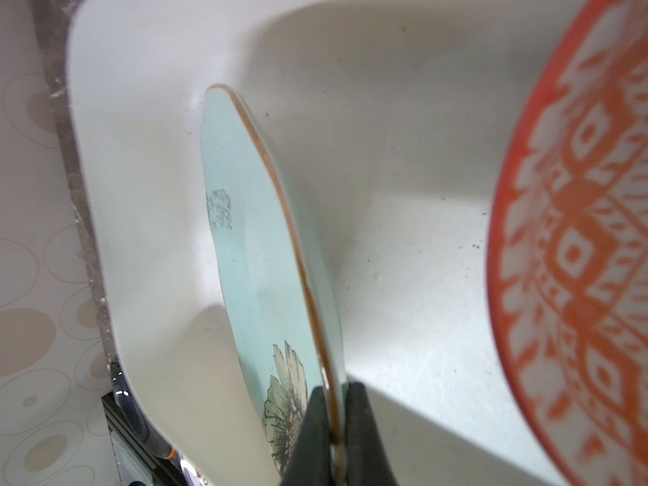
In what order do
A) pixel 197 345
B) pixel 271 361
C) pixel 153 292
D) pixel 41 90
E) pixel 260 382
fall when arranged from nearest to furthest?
pixel 271 361 < pixel 260 382 < pixel 153 292 < pixel 197 345 < pixel 41 90

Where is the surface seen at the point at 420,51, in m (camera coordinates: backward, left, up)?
(-0.126, -0.045, 0.083)

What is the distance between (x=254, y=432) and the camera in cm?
20.5

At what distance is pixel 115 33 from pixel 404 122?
6.52 inches

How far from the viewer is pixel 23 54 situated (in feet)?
1.434

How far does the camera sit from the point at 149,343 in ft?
0.773

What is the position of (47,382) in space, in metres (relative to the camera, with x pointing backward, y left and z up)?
(-0.530, 0.496, -0.236)

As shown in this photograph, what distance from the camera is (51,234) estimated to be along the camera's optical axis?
49.9 cm

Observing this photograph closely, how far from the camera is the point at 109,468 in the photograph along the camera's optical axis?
64.7cm

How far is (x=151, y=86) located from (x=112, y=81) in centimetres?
2.3

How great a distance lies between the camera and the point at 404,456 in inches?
7.23

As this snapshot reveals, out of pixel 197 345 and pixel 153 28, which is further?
pixel 197 345

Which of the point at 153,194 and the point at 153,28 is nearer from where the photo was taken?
the point at 153,28

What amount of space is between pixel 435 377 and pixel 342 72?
168 mm

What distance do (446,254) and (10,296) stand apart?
0.658 metres

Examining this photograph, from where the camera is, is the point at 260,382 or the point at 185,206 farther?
the point at 185,206

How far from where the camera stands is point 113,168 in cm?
19.7

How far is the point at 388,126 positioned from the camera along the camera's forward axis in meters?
0.142

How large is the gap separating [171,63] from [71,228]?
18.84 inches

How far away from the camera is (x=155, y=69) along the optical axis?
193 millimetres

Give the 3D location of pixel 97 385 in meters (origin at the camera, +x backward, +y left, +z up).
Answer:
(-0.594, 0.460, -0.271)

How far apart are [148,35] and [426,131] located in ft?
0.553

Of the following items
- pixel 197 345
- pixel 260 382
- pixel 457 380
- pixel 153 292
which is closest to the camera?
pixel 457 380
